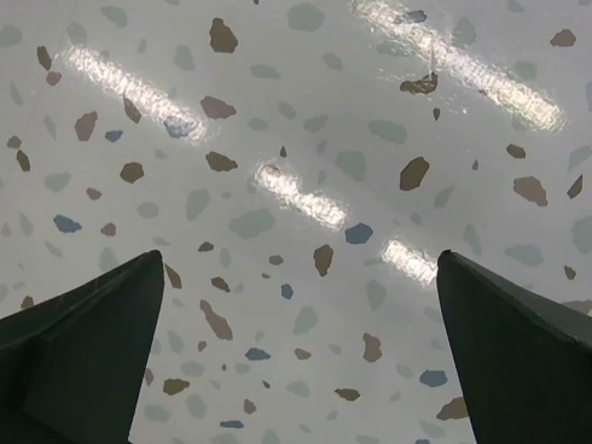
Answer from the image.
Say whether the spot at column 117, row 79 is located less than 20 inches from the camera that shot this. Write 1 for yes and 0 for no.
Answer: 1
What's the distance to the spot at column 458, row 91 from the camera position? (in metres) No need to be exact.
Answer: 0.24 metres from the camera.
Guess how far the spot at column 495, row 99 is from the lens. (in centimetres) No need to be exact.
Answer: It's roughly 24 centimetres from the lens.
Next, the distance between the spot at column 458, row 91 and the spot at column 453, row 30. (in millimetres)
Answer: About 30 millimetres apart.
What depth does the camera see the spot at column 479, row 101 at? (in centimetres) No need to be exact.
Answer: Estimated at 24 centimetres.
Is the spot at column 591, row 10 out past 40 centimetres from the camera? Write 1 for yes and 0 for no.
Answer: 0
